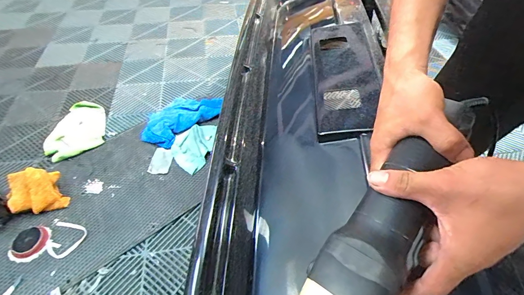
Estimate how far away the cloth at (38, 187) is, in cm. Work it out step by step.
Opposite edges: (6, 197), (70, 197)
Actual size ≈ 20.1 cm
Apparent size = 70 - 6 = 64 px
Focal length ≈ 310 px
Distance from the camera = focal length × actual size / apparent size = 310 × 20.1 / 64 = 97.4 cm
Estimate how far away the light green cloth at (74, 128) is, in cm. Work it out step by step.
Opposite edges: (42, 144), (106, 118)
Actual size ≈ 27.3 cm
Apparent size = √((106 - 42)² + (144 - 118)²) = 69 px
Distance from the camera = focal length × actual size / apparent size = 310 × 27.3 / 69 = 122.7 cm
